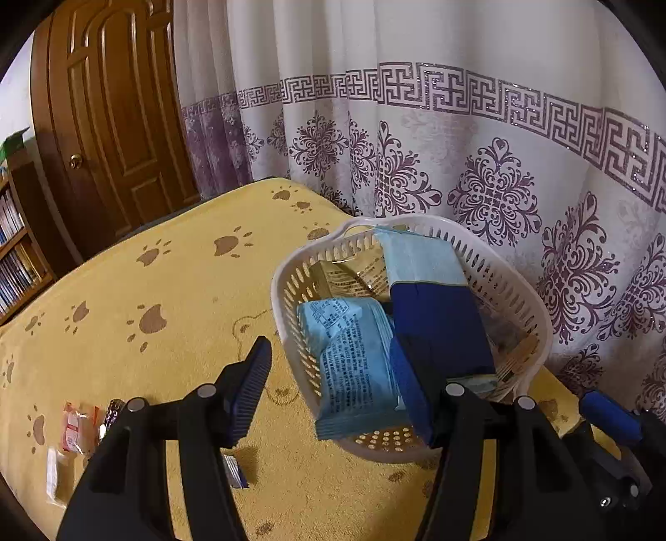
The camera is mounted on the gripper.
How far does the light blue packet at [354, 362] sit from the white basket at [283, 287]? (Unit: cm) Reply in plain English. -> The actual distance between the white basket at [283, 287] and the light blue packet at [354, 362] is close to 7.6 centimetres.
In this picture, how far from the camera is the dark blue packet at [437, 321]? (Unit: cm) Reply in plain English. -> Looking through the camera, the dark blue packet at [437, 321] is about 12.5 centimetres away.
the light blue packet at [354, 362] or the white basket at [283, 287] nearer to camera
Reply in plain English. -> Measured from the camera, the closer of the light blue packet at [354, 362] and the white basket at [283, 287] is the light blue packet.
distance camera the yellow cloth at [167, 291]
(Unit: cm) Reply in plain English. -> The yellow cloth at [167, 291] appears at a camera distance of 26.2 centimetres.
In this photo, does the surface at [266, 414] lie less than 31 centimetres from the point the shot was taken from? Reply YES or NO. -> YES
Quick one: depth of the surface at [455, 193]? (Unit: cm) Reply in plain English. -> The surface at [455, 193] sits 25.3 centimetres from the camera.
